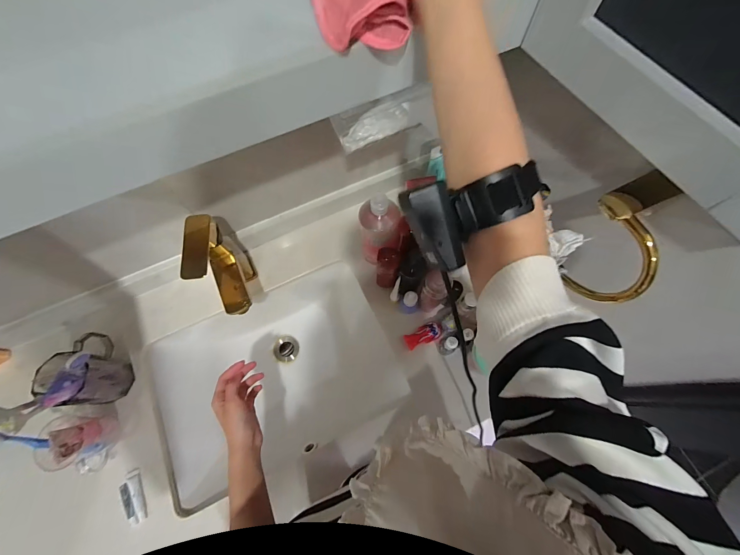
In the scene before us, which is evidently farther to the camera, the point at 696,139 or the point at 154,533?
the point at 154,533

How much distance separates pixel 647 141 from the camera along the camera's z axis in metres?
0.286

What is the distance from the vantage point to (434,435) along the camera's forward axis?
0.791 ft

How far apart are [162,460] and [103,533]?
0.358 feet

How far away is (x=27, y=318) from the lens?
570 mm

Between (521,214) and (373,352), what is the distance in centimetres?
46.4

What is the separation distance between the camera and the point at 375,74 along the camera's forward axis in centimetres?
31.0

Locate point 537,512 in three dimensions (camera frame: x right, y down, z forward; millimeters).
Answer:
(84, 118, 158)

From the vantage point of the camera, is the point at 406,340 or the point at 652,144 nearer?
the point at 652,144

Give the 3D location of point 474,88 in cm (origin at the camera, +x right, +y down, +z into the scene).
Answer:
(7.6, -13.7, 22.9)

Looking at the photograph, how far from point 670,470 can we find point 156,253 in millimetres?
687

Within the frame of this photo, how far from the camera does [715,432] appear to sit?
0.508 m

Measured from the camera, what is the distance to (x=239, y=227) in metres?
0.607

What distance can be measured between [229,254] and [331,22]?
0.379 m

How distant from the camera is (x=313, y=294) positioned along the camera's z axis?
75.1cm

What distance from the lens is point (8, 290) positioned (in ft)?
1.852

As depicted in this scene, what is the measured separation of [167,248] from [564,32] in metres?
0.641

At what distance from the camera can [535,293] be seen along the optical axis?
0.205 meters

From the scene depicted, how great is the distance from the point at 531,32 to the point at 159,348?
0.748 m

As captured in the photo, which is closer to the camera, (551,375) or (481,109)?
(551,375)

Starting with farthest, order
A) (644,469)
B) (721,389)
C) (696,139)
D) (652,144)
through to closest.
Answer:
1. (721,389)
2. (652,144)
3. (696,139)
4. (644,469)

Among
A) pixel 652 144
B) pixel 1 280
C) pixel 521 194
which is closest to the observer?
pixel 521 194

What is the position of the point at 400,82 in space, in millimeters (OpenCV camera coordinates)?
(31, -201, 324)
